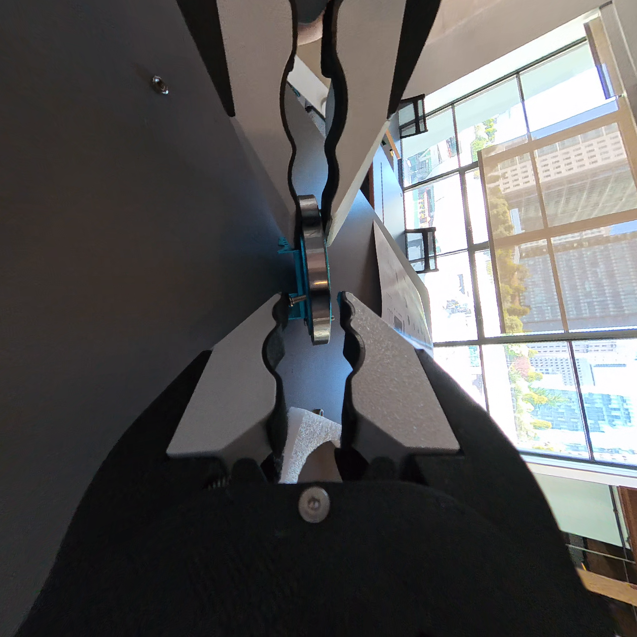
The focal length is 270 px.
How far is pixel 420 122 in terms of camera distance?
8.527 feet

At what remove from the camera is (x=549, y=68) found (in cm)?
339.4

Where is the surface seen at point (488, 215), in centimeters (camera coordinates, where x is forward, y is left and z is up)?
(342.6, -217.5, 132.0)

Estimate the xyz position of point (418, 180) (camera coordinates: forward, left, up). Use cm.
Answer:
(414.4, -154.6, 213.2)

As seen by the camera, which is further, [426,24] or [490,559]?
[426,24]

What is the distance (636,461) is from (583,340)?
3.621 feet

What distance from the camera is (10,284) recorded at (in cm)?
8.5

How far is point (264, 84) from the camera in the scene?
0.312 ft

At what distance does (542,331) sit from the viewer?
2.897m

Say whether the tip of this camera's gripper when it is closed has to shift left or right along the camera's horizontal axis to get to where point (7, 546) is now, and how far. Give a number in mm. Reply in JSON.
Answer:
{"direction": "left", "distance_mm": 90}

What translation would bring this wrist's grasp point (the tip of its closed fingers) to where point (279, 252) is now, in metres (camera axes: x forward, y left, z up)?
(0.034, 0.025, 0.033)

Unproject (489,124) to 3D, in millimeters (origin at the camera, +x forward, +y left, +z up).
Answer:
(3703, -2370, 2687)

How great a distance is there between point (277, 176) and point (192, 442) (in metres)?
0.104

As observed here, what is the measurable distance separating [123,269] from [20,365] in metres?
0.047

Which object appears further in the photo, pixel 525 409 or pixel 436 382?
pixel 525 409

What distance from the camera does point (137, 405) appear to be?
112 mm

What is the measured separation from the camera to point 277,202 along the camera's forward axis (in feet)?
0.407

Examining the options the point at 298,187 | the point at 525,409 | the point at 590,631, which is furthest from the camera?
the point at 525,409

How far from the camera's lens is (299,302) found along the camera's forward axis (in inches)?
6.31

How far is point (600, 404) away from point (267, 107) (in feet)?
12.381

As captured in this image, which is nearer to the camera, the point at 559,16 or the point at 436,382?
the point at 436,382

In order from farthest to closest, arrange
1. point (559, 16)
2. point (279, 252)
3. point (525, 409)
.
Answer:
1. point (559, 16)
2. point (525, 409)
3. point (279, 252)

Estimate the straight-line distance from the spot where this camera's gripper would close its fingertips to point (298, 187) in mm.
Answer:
129

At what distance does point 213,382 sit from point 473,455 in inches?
2.83

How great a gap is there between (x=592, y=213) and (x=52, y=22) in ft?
13.808

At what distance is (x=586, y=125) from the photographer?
3.021m

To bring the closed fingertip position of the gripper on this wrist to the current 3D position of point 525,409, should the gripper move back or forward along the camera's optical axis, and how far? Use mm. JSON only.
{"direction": "forward", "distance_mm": 2716}
